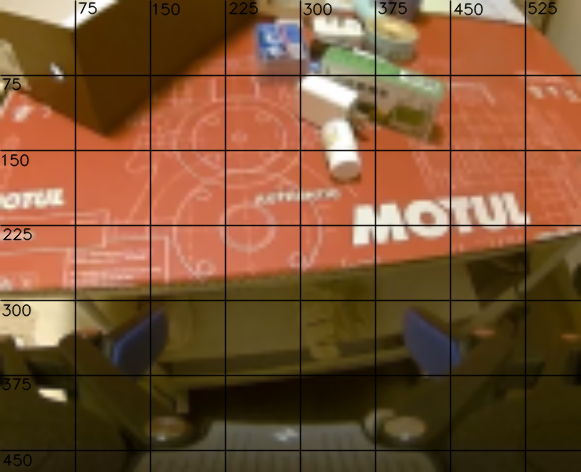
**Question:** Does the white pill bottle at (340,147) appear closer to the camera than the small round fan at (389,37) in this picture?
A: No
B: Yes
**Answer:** B

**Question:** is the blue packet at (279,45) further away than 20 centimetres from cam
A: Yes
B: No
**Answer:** A

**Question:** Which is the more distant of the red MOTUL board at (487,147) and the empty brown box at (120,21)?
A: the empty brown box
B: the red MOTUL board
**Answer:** B

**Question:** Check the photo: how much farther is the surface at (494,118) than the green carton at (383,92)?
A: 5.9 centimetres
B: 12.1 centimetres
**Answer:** A

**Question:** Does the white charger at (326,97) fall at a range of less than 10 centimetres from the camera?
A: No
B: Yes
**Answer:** A

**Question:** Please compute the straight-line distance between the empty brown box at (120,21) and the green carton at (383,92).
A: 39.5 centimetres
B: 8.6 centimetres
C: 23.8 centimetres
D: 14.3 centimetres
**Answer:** C

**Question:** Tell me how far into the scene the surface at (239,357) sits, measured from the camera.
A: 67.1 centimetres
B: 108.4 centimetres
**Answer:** A

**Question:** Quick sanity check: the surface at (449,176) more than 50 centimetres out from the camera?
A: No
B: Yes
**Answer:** A

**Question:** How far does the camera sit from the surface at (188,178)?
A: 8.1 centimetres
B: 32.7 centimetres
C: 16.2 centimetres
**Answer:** B

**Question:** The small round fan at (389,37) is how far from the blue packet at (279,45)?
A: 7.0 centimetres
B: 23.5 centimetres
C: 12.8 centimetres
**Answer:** C

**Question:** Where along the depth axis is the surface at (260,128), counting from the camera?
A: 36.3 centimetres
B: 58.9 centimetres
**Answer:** A

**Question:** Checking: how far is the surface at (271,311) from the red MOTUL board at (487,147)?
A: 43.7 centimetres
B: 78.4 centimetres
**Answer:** A

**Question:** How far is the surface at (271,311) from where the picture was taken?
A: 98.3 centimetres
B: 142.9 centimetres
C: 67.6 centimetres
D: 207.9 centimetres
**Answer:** C

